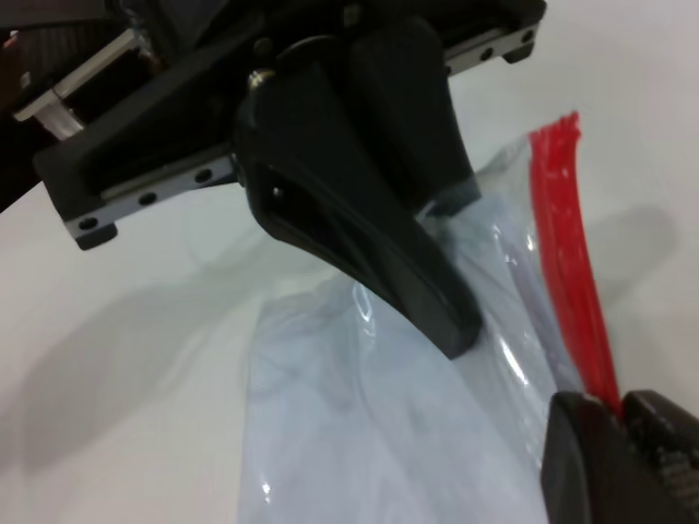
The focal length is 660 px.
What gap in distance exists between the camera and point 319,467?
264 millimetres

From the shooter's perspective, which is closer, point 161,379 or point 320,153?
point 320,153

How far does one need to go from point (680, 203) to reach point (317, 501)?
0.587 feet

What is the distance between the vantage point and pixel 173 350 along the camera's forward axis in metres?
0.345

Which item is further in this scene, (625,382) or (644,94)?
(644,94)

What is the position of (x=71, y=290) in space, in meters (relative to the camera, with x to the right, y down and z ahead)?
(-0.172, 0.015, 0.424)

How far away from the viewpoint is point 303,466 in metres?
0.268

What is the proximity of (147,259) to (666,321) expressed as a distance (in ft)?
0.941

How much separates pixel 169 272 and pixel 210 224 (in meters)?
0.036

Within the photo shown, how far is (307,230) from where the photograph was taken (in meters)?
0.175

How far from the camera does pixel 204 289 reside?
36.0cm

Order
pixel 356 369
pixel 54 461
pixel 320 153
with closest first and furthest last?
1. pixel 320 153
2. pixel 356 369
3. pixel 54 461

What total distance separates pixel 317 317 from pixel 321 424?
0.053m

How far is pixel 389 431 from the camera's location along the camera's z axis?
258 mm

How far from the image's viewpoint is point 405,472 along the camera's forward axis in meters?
0.246

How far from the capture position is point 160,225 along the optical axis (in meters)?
0.416

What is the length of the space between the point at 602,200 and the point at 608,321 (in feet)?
0.185

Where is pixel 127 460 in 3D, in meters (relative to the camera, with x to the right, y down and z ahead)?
(-0.103, 0.092, 0.318)

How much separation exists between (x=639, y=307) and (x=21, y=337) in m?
0.360

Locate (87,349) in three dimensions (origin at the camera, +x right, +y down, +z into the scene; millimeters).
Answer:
(-146, 47, 381)

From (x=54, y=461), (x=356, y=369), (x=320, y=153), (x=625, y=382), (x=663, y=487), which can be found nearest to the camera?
(x=663, y=487)

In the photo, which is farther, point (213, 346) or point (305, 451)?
point (213, 346)

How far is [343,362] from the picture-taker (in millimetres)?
287
